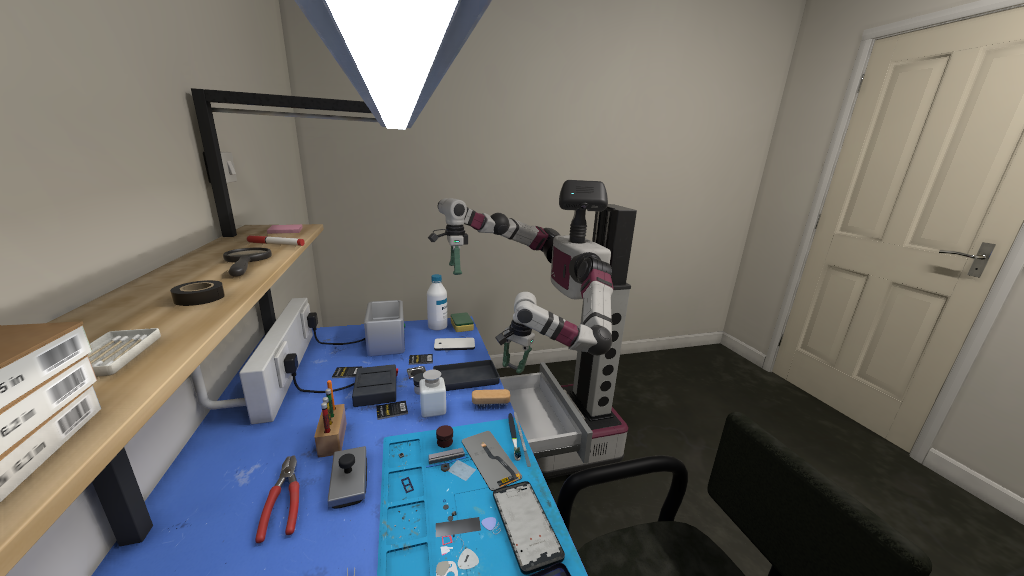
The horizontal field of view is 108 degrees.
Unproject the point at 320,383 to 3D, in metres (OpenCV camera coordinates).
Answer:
(-0.505, 0.252, 0.996)

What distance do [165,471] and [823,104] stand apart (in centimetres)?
323.3

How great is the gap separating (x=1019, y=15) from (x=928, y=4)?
1.160ft

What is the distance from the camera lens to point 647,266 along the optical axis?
260.3cm

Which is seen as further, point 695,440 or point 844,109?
point 844,109

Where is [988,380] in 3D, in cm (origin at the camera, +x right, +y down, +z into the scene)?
(207.0, 40.2, 164.3)

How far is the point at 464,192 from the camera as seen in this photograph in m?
2.100

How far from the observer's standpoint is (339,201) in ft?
6.372

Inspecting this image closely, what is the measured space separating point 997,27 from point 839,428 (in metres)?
1.940

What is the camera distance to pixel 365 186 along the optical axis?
1952 mm

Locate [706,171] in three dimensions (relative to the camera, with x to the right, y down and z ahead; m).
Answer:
(1.276, -0.765, 2.481)

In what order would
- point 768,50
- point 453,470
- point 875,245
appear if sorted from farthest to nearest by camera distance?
point 768,50, point 875,245, point 453,470

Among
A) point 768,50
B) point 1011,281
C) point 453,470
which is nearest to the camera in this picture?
point 453,470

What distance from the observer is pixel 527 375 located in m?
1.460

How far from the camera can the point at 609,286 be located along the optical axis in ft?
4.064

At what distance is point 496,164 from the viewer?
2097 millimetres

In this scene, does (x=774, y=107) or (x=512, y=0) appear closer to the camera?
(x=512, y=0)

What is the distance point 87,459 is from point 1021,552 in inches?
106.10

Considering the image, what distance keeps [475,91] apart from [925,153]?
2195 millimetres

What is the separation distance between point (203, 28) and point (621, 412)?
89.97 inches

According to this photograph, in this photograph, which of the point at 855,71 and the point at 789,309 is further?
the point at 789,309

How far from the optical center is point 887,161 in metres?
1.946

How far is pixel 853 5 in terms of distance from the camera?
2048 mm
